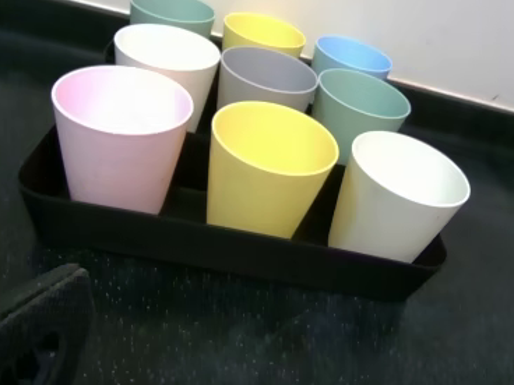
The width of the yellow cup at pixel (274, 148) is 7 cm.
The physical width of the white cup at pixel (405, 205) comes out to 7 cm.
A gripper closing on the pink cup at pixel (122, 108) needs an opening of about 7 cm.
